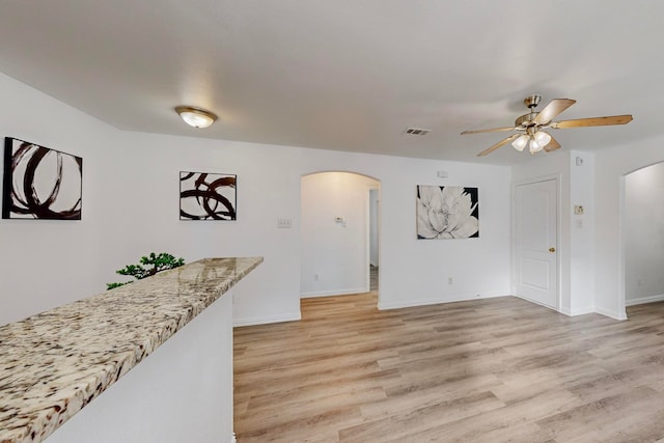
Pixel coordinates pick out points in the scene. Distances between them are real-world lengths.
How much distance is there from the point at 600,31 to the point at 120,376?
2360 millimetres

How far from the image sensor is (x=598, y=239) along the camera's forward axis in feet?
12.0

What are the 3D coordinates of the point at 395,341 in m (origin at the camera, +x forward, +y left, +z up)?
(2.86, -0.70, -1.32)

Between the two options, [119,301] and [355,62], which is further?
[355,62]

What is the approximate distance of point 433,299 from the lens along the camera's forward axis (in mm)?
4137

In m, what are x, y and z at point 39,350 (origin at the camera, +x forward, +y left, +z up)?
(0.45, 0.50, -0.22)

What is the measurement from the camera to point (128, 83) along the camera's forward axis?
193 cm

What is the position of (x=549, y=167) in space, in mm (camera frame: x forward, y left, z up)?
(3840, -3199, 794)

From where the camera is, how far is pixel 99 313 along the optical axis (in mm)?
621

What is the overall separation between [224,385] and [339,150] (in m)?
3.00

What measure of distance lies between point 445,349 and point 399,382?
2.64 ft

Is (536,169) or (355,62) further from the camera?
(536,169)

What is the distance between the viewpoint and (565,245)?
11.9ft

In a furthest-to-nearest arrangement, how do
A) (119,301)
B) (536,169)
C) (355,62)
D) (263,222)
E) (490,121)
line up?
(536,169) → (263,222) → (490,121) → (355,62) → (119,301)

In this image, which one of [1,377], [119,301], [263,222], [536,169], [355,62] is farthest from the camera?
[536,169]

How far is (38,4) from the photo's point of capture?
1.24 m

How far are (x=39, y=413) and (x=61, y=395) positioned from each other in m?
0.04

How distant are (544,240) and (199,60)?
15.8 ft

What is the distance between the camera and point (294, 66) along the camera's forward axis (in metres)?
1.71

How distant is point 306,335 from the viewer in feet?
9.99

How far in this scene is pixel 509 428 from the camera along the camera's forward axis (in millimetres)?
1689

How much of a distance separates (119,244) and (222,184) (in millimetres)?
1264
